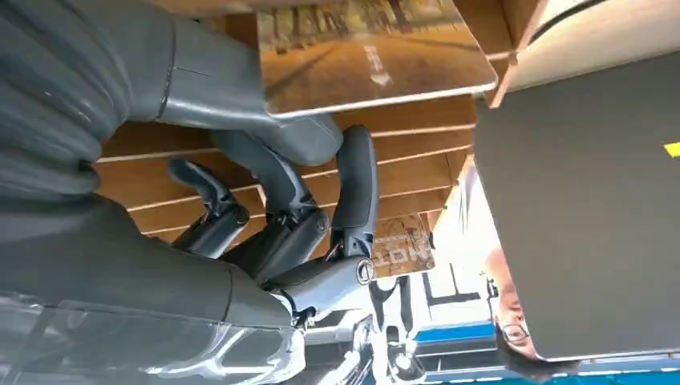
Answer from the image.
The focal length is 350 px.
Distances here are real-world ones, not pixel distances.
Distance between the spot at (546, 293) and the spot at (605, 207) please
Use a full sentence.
A string stretched from the spot at (546, 293) to the spot at (605, 207) would measure 0.092 m.
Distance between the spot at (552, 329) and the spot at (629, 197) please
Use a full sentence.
A string stretched from the spot at (552, 329) to the spot at (629, 197) would measure 0.130 m.
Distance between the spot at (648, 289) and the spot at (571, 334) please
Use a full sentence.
A string stretched from the spot at (648, 289) to the spot at (571, 334) would measure 0.064 m.
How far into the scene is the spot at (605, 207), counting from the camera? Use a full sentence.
The scene depth at the spot at (605, 207) is 0.283 m.
